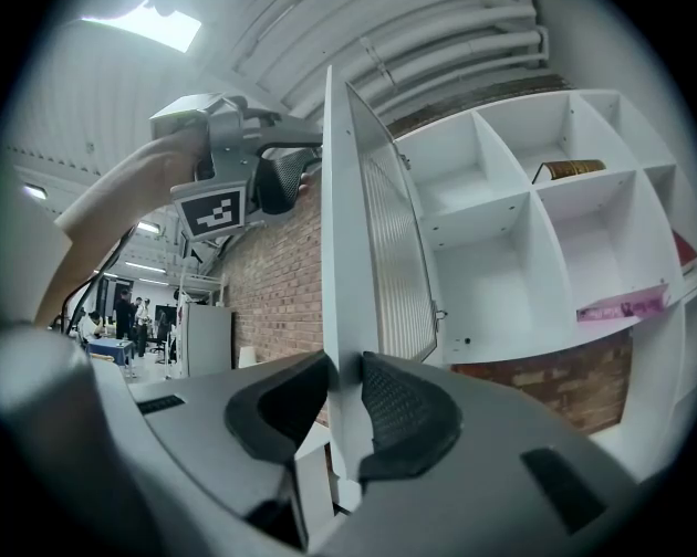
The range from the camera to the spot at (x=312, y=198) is 46.9 in.
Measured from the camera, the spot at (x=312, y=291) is 40.0 in away.
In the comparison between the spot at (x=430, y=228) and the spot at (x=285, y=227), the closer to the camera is the spot at (x=430, y=228).
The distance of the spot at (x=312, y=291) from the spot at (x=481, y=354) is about 35.5 in.
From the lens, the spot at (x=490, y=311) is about 16.3 in away.
